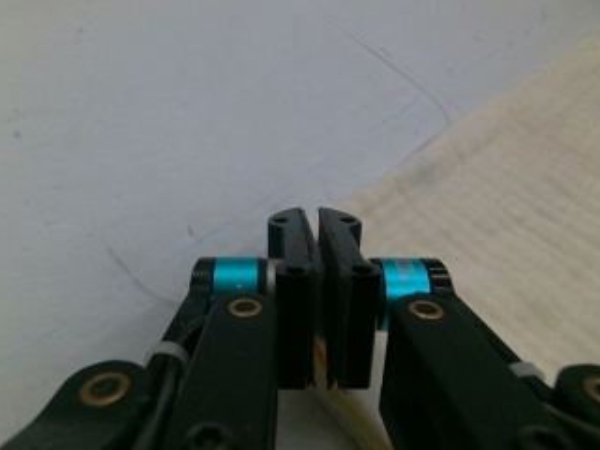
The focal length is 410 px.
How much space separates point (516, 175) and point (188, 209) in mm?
126

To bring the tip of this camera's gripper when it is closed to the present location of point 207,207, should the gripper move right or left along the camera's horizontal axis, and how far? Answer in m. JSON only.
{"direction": "left", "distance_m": 0.031}

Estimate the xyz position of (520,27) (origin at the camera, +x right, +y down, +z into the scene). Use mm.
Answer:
(120, -108, 230)

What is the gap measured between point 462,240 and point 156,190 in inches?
4.08

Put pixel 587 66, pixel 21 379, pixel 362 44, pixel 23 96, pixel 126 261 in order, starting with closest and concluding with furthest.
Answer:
pixel 21 379, pixel 126 261, pixel 23 96, pixel 362 44, pixel 587 66

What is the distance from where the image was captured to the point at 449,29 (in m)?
0.217

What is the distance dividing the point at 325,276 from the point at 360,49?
0.466 feet

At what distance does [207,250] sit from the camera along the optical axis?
122 millimetres

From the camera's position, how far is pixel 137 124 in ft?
0.474

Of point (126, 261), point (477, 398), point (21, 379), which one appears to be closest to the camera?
point (477, 398)

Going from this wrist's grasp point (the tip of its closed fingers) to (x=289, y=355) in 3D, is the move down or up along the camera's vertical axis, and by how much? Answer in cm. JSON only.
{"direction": "down", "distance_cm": 1.8}

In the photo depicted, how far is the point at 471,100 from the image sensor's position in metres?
0.186

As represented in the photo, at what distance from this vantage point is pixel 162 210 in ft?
0.416

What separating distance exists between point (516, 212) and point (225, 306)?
124 mm

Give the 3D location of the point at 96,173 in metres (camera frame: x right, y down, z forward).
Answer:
(-0.067, -0.017, 0.130)

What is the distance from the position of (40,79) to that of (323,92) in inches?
4.39

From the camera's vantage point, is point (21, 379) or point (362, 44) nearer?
point (21, 379)

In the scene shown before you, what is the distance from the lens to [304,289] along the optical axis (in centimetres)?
7.8

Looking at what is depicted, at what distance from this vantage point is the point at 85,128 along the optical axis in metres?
0.140

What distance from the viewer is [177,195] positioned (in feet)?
0.430

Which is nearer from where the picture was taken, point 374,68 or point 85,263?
point 85,263

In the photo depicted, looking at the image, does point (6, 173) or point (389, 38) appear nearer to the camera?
point (6, 173)

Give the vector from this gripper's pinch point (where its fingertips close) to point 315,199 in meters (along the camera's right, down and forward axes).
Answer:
(0.004, -0.016, 0.026)

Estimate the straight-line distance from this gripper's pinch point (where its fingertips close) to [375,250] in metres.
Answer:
0.029

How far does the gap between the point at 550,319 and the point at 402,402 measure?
83mm

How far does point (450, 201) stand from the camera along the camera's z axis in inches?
5.93

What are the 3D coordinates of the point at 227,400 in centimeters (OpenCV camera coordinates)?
(-0.9, 2.2, 5.1)
